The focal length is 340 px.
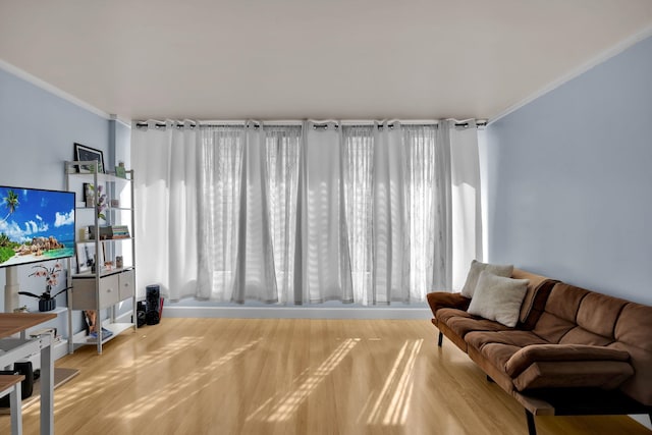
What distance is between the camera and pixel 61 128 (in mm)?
3348

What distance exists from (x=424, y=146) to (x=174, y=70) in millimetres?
3008

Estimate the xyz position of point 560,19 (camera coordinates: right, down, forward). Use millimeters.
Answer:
(1488, -1253, 2145)

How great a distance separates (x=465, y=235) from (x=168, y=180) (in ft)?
12.8

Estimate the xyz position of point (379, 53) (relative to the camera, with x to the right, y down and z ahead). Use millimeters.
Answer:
(409, -1254, 2586)

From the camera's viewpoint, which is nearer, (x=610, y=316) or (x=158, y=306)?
(x=610, y=316)

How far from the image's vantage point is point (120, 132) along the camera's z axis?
4.28 meters

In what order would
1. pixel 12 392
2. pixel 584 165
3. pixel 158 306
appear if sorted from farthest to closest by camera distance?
pixel 158 306
pixel 584 165
pixel 12 392

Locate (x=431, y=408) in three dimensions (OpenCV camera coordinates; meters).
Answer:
(0.77, 1.38, 2.46)

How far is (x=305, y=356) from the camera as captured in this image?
336 centimetres

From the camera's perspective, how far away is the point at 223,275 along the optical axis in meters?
4.39

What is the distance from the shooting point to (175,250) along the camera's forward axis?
437cm

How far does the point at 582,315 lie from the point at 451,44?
220 cm

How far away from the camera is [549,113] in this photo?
324cm

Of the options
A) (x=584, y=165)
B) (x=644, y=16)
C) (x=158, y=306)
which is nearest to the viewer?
(x=644, y=16)

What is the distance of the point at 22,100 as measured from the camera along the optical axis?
2.92 m

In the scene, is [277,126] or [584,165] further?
[277,126]

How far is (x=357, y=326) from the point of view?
167 inches

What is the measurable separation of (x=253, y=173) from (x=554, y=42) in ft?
10.9

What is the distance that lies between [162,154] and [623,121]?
472 cm

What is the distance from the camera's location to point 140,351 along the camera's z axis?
3.44 meters

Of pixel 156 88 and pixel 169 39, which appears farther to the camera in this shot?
pixel 156 88

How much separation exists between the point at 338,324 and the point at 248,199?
198cm
